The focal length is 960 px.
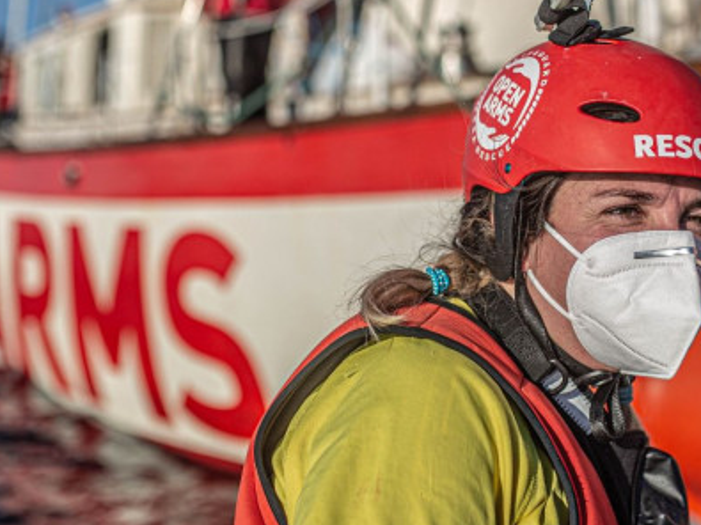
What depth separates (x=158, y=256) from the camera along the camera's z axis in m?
5.39

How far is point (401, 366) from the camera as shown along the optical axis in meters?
0.96

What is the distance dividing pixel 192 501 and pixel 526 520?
428 centimetres

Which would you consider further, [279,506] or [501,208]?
[501,208]

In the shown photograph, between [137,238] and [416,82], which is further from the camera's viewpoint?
[137,238]

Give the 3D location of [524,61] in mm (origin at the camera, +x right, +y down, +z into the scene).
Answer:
(236, -273, 1280)

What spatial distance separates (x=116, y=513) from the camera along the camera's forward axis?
490 cm

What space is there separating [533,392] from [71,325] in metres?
5.59

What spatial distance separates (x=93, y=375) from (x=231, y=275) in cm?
170

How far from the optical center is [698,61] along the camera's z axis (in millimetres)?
3474

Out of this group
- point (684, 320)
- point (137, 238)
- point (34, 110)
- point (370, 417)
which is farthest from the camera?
point (34, 110)

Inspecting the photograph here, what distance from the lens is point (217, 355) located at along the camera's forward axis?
5125 mm

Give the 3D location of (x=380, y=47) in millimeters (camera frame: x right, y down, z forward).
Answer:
(155, -1109, 4907)

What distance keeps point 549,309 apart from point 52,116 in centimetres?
759

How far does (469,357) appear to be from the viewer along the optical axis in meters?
1.01

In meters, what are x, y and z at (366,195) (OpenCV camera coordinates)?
(0.07, -0.30, 4.31)

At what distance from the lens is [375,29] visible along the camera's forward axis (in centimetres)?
491

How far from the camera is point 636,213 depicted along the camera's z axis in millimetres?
1194

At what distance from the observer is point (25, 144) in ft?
29.1

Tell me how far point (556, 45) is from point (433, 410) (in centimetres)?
59

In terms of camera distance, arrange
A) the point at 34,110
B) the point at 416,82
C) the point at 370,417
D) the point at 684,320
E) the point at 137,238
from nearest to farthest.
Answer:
the point at 370,417, the point at 684,320, the point at 416,82, the point at 137,238, the point at 34,110

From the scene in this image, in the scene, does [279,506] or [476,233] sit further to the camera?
[476,233]

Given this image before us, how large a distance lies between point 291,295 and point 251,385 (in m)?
0.58
